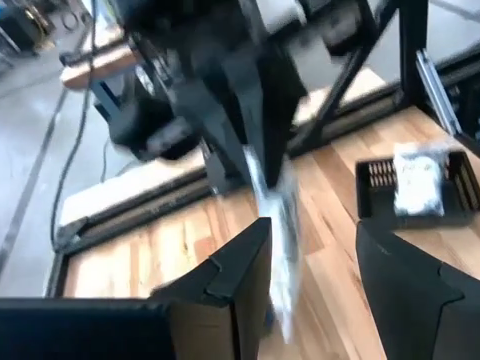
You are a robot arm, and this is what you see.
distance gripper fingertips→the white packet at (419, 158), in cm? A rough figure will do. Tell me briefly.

I'd put it at 39 cm.

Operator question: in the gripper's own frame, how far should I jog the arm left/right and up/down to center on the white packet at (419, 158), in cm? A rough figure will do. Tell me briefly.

Shift 18 cm right and 7 cm down.

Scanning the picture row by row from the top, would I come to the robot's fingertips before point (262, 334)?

Yes.

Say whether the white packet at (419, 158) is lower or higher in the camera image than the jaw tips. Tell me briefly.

In the camera image, the white packet at (419, 158) appears higher than the jaw tips.

